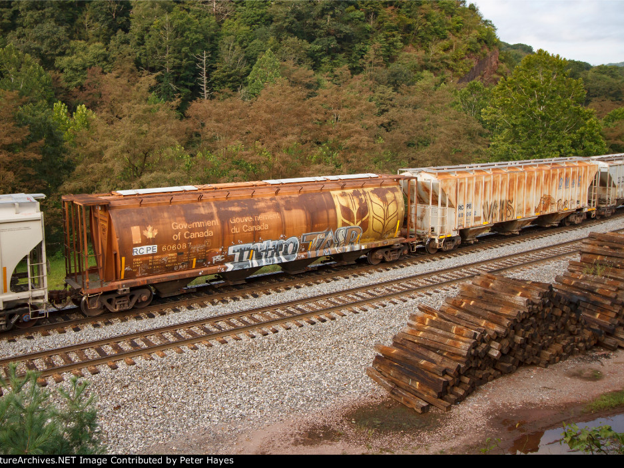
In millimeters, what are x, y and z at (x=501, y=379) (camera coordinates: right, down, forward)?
(3869, 2969, 10842)

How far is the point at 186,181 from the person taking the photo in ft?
97.8

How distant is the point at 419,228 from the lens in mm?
21575

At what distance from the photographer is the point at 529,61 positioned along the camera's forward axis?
4102 centimetres

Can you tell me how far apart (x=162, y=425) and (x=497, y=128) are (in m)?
46.0

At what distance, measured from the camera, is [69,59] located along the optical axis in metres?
64.8

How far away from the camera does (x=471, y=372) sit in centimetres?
1031

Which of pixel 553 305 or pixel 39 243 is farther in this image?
pixel 39 243

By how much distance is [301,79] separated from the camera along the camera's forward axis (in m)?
57.0

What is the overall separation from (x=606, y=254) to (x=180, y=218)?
1187 centimetres

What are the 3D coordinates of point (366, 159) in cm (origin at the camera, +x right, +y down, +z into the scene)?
(356, -486, 3455)

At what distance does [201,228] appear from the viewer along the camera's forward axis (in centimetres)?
1535

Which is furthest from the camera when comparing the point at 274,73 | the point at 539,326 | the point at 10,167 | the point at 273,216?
the point at 274,73

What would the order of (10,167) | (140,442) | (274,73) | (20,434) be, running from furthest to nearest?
(274,73) → (10,167) → (140,442) → (20,434)

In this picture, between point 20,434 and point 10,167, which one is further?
point 10,167

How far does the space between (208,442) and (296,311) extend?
6.17 metres

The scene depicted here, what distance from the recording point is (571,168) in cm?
2666

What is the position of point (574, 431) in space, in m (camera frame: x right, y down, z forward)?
(3.44, 2.59, 6.95)

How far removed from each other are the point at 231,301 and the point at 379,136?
3004 centimetres

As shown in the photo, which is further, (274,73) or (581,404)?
(274,73)

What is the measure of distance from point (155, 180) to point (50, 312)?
14394mm

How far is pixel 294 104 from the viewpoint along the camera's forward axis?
33.9m

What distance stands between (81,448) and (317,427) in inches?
182
